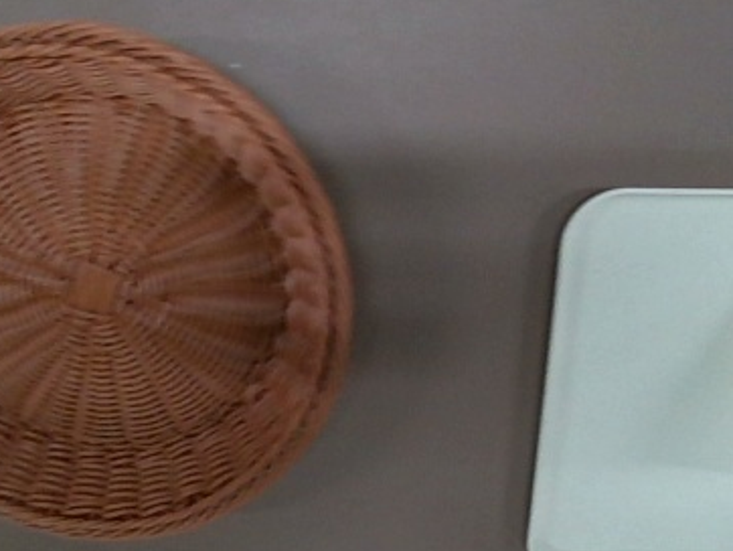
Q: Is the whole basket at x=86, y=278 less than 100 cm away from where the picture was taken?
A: Yes.
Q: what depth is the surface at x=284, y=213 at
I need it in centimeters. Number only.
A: 42.5
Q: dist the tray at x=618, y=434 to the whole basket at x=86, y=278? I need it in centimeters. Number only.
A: 34.3
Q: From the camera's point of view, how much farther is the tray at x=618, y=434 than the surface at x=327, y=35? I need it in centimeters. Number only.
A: 7.2
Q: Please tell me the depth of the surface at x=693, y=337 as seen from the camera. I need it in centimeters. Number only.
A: 48.9
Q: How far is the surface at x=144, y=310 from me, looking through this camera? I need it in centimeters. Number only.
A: 45.8
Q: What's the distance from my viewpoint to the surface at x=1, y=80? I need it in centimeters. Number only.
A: 39.4
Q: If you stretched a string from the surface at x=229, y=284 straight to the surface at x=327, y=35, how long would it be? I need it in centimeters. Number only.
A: 14.9
